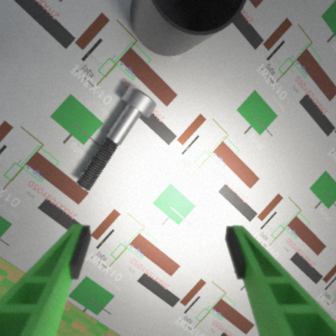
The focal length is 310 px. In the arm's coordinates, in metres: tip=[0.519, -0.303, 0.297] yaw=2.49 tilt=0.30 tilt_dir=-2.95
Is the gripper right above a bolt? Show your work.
Bolt: pixel (117, 134)
Spot straight below the gripper: (113, 144)
Error right in the image ≈ 0.004 m
Error up in the image ≈ 0.011 m
Image right, in the arm's axes = (cos(yaw), sin(yaw)) = (cos(2.49), sin(2.49)) = (-0.795, 0.606)
Image up, in the arm's axes = (-sin(yaw), cos(yaw)) = (-0.606, -0.795)
Move = error right · image right + error up · image up = 0.004 · (-0.795, 0.606) + 0.011 · (-0.606, -0.795) = (-0.010, -0.006) m
Goal = tip + move = (0.519, -0.303) + (-0.010, -0.006) = (0.509, -0.309) m
Length of the move = √((-0.010)² + (-0.006)²) = 0.012 m
Lined up (within 0.02 m)? 0.012 < 0.02, so yes
